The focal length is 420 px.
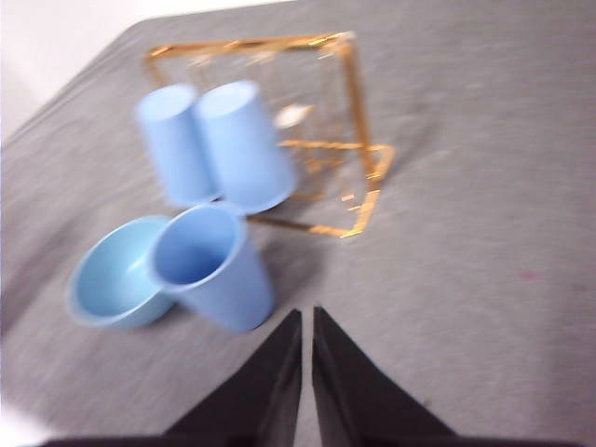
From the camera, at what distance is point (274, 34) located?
75.3 cm

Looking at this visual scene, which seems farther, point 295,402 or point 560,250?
point 560,250

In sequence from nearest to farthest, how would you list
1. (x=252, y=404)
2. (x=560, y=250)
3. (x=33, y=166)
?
(x=252, y=404), (x=560, y=250), (x=33, y=166)

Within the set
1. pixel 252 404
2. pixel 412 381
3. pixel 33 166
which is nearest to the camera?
pixel 252 404

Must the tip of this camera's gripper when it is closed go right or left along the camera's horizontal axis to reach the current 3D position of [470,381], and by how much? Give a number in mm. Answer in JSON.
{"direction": "right", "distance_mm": 121}

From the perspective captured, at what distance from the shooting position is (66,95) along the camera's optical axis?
87.2 cm

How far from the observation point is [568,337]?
30.9cm

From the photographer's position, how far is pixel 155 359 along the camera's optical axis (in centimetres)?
40.7

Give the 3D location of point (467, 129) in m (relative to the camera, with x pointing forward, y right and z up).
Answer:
(0.468, 0.180, 0.103)

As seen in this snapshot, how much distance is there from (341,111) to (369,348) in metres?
0.330

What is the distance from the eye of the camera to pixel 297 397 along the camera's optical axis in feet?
0.359

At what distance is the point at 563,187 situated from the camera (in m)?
0.387

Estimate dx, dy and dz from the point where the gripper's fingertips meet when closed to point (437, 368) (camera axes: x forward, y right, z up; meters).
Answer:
(0.201, 0.100, -0.083)

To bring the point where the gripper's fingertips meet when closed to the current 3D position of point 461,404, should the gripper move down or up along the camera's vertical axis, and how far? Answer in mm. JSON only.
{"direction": "down", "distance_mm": 102}

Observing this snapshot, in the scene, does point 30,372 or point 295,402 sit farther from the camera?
point 30,372

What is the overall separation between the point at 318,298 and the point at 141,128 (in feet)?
1.538

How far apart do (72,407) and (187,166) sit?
0.843 feet

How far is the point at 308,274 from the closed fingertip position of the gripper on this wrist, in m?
0.293

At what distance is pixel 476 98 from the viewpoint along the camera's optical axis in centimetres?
49.5

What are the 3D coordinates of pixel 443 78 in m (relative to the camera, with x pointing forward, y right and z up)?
(0.536, 0.176, 0.183)

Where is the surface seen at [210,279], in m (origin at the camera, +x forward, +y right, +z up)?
(0.312, -0.070, -0.043)

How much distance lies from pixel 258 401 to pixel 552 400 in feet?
0.954

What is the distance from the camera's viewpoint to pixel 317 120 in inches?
22.19

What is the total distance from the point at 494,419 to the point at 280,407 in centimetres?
26.7

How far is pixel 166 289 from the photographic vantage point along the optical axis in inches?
12.64

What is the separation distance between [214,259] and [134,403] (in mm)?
149

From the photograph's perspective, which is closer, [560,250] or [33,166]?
[560,250]
